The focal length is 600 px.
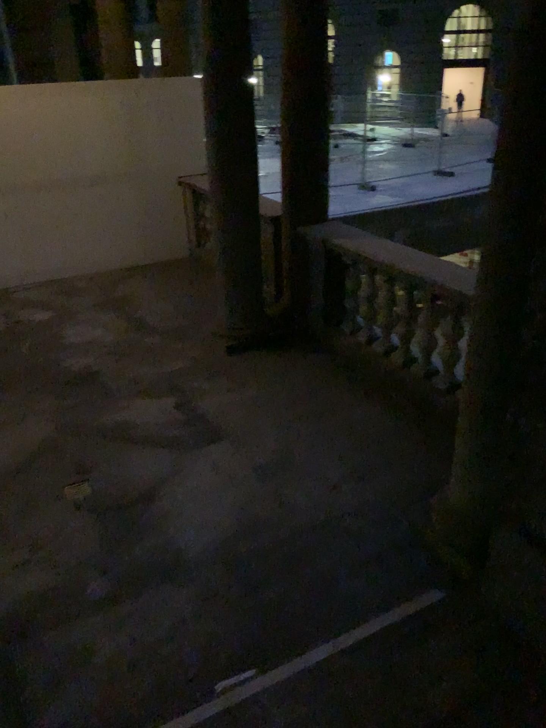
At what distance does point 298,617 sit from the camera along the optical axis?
2.72 meters

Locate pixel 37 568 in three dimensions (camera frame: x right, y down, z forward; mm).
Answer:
(-1179, 1067, 3025)

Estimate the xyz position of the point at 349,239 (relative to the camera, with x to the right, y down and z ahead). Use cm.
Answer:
(61, -91, 468)

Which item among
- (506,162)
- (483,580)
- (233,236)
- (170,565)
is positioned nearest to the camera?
(506,162)

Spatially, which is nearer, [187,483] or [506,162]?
[506,162]

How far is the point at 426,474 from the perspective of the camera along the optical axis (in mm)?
3629

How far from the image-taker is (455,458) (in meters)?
2.91

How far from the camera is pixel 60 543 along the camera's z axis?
10.5 feet

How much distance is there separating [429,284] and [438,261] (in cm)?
16

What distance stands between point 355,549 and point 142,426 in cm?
181

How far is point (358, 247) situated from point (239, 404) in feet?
4.86

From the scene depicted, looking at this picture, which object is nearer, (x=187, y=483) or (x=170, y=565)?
(x=170, y=565)

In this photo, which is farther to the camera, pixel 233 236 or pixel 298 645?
pixel 233 236

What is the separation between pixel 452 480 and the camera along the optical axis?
118 inches

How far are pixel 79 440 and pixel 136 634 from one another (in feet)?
5.62

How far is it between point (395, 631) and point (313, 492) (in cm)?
113

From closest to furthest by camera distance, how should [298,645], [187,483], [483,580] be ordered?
[483,580]
[298,645]
[187,483]

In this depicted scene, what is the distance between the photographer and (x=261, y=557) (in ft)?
10.1

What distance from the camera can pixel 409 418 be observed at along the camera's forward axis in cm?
416

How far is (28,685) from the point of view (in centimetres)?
244

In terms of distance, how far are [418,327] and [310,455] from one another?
47.3 inches

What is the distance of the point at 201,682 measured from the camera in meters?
2.43

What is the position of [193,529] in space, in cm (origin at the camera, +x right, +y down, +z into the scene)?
(-43, 94, 328)
